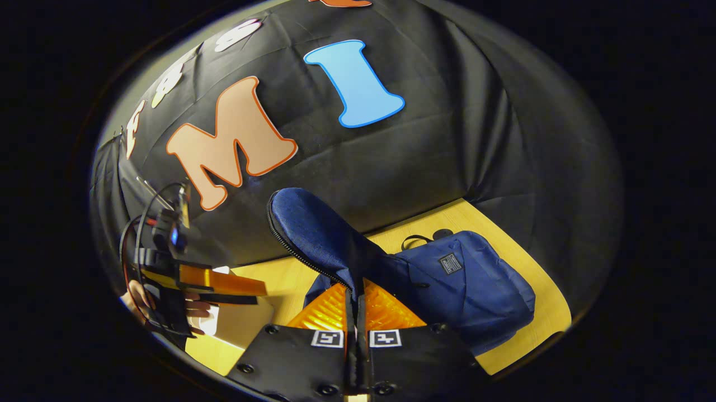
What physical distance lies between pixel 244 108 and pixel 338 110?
0.235 meters

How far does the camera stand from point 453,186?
508 millimetres

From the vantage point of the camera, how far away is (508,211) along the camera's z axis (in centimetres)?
46.5

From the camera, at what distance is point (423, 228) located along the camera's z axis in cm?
49.4

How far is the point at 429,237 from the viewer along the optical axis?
45.4 centimetres

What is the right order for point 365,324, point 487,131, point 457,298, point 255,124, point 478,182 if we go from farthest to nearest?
1. point 478,182
2. point 487,131
3. point 255,124
4. point 457,298
5. point 365,324

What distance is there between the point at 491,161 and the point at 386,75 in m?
0.437

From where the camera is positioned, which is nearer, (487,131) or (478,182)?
(487,131)

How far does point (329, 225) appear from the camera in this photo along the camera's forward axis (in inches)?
5.72

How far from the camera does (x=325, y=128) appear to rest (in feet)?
1.252

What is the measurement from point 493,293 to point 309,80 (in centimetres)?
59.6

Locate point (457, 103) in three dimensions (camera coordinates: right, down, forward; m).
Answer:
(0.276, -0.326, 0.366)

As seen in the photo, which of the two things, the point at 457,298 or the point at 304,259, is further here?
the point at 457,298

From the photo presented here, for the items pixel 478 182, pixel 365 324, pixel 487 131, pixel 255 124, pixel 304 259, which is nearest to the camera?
pixel 365 324

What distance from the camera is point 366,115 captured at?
377 mm

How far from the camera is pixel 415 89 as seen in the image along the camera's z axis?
346 mm

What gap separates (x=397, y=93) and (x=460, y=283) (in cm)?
47.4

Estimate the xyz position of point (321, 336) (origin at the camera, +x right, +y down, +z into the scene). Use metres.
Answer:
(-0.017, 0.069, 0.060)

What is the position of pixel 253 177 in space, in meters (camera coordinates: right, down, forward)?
(-0.274, -0.084, 0.402)

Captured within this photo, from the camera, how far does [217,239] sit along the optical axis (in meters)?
0.497

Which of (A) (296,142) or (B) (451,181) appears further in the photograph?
(B) (451,181)

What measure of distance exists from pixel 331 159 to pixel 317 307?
0.388 metres

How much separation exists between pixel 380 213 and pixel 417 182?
148mm
